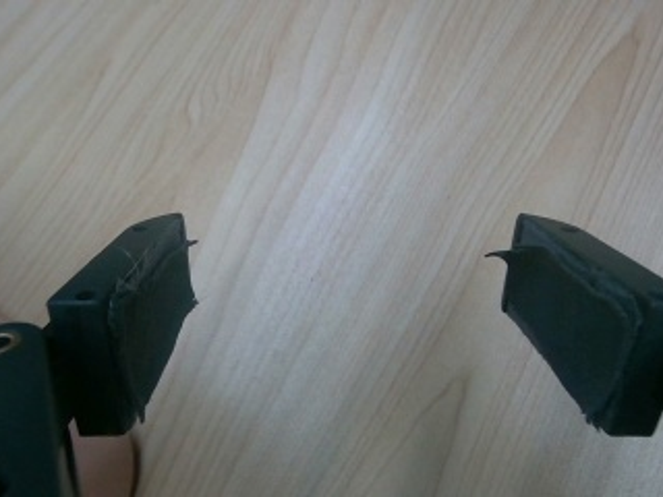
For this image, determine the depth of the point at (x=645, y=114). Depth: 15.9 cm.
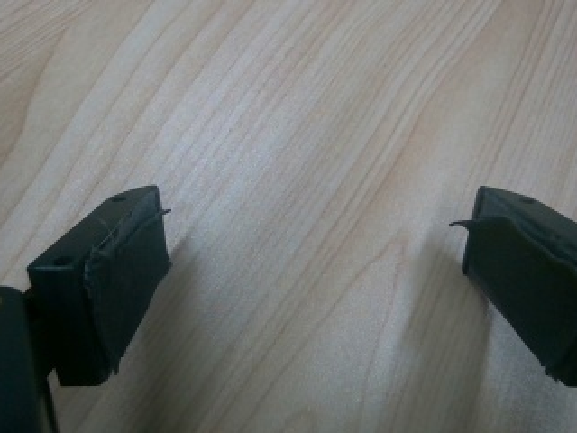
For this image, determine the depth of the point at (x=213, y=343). Depth: 9.5 cm.
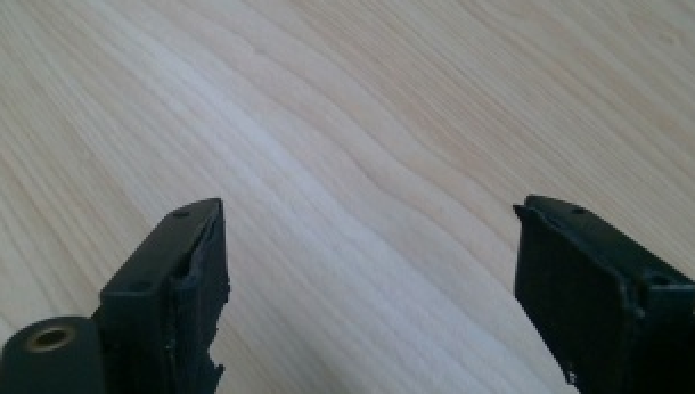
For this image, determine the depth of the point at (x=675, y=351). Depth: 6.8 cm.
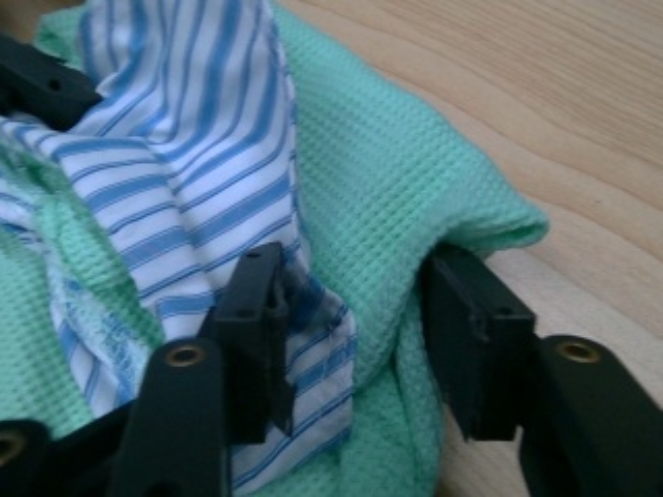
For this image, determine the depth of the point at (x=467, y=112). Depth: 13.9 cm.
